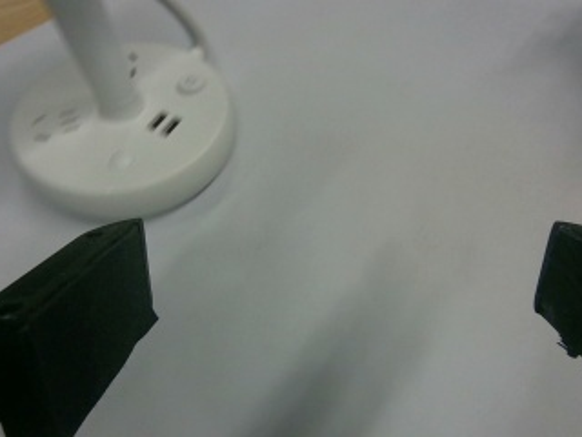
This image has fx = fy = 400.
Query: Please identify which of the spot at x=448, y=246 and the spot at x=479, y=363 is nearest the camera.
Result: The spot at x=479, y=363 is closest.
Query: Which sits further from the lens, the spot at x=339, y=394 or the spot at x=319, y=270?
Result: The spot at x=319, y=270 is the more distant one.
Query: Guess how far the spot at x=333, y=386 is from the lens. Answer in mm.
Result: Close to 176 millimetres.
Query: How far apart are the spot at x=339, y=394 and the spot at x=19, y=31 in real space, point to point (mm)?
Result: Somewhere around 365 millimetres.
